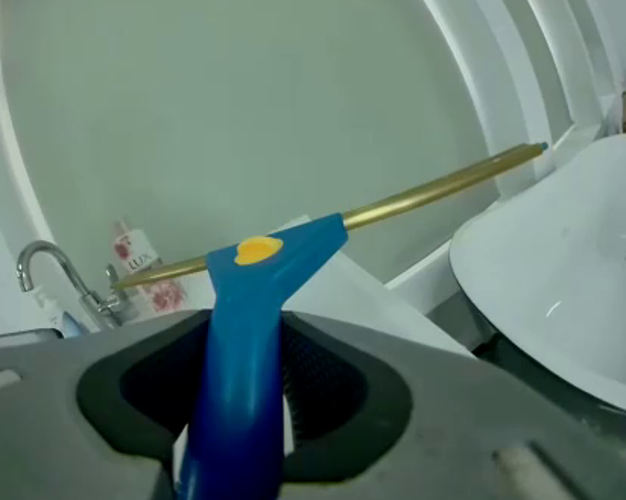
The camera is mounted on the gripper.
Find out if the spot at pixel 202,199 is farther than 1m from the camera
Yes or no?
no
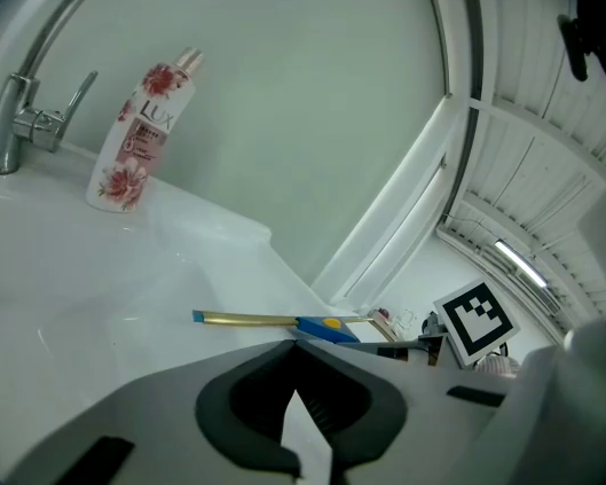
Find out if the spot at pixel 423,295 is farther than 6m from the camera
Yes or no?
no
